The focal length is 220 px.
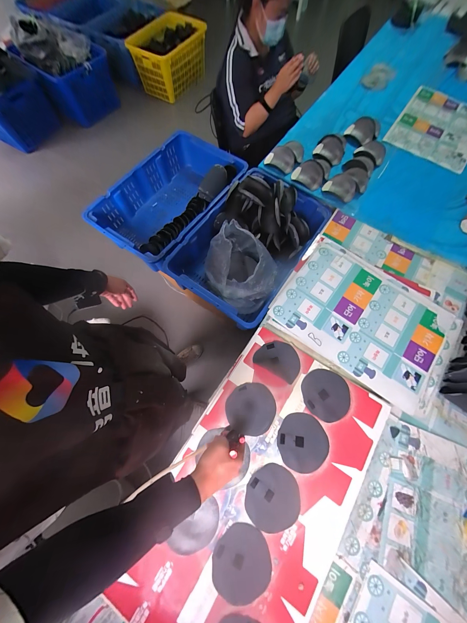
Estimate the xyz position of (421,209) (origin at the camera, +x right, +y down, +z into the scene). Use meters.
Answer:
(0.863, -0.469, 1.012)

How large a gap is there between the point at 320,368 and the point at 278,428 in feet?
0.764

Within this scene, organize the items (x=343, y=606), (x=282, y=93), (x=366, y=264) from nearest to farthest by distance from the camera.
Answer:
(x=343, y=606) → (x=366, y=264) → (x=282, y=93)

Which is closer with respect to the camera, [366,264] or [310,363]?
[310,363]

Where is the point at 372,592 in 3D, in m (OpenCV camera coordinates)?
(0.350, 0.706, 0.554)

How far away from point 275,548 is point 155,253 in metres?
0.999

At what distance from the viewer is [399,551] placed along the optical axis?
58.2 centimetres

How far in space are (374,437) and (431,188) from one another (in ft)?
3.825

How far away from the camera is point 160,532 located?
0.350 meters

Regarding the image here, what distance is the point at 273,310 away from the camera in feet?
2.575

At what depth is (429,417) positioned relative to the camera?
690 millimetres

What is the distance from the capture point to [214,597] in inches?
21.25

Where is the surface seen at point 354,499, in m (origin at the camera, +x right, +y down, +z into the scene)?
(0.334, 0.519, 0.610)

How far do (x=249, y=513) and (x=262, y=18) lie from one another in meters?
2.085

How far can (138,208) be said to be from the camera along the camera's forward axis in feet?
3.843

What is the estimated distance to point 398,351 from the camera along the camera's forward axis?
748 millimetres

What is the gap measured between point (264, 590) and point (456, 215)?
1.533 metres

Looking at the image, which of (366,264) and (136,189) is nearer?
(366,264)

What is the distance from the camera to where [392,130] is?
119.2 centimetres

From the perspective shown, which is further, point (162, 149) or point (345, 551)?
point (162, 149)

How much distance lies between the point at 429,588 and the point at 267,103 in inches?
80.85

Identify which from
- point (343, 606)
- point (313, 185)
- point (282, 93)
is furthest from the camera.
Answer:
point (282, 93)

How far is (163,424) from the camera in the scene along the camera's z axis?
532 mm
